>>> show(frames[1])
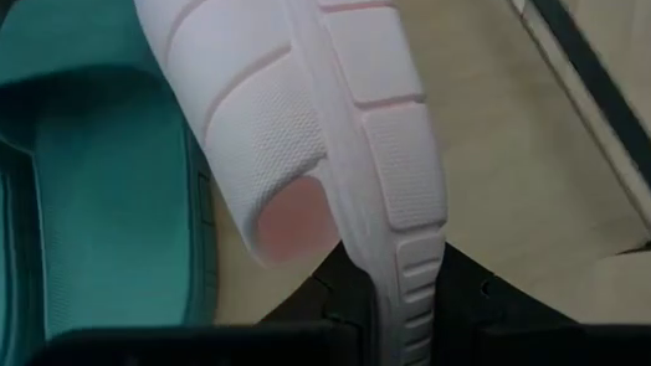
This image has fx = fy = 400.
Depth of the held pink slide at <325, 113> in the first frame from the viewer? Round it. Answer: 7 cm
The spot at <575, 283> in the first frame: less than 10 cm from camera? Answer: no
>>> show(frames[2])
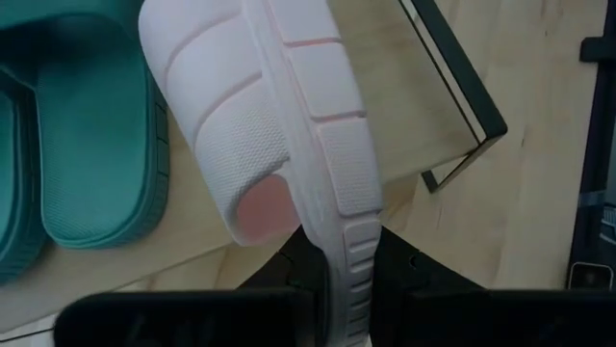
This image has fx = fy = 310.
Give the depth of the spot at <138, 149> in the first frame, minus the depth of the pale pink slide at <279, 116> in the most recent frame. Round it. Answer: 13 cm
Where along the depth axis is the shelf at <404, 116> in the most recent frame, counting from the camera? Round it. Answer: 20 cm
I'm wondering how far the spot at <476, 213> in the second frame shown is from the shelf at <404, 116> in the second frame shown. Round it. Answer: 18 cm
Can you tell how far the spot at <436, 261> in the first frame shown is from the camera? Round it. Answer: 8 cm
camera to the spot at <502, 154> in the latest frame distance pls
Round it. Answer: 32 cm
